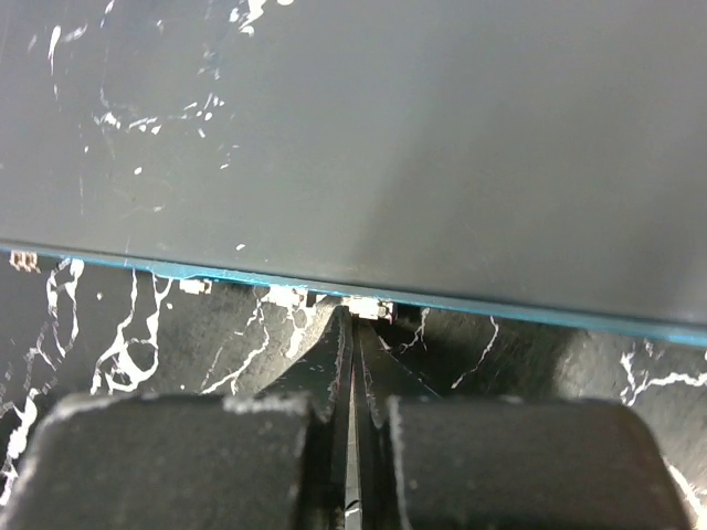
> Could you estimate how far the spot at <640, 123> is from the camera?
About 9.2 cm from the camera.
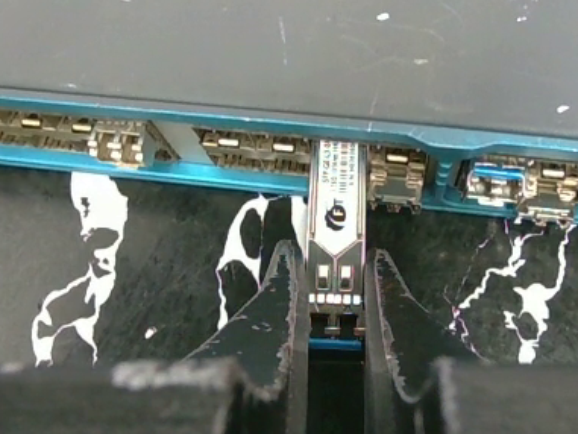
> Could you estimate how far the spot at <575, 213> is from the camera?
About 14.4 cm from the camera.
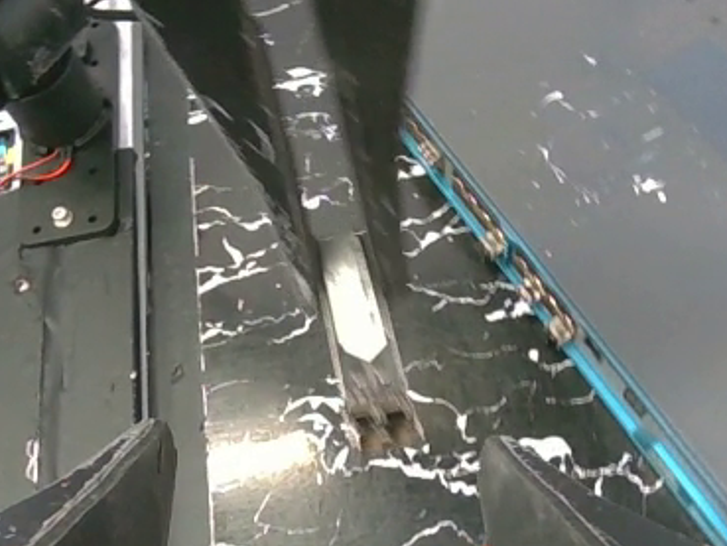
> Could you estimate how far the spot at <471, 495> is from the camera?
About 41.2 cm from the camera.
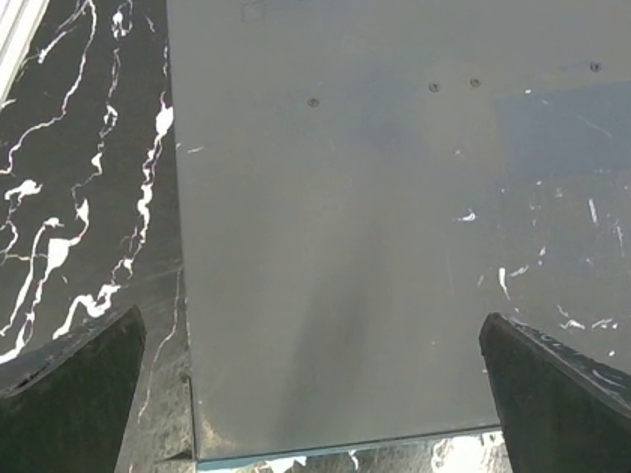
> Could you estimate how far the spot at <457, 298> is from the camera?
About 29.6 cm from the camera.
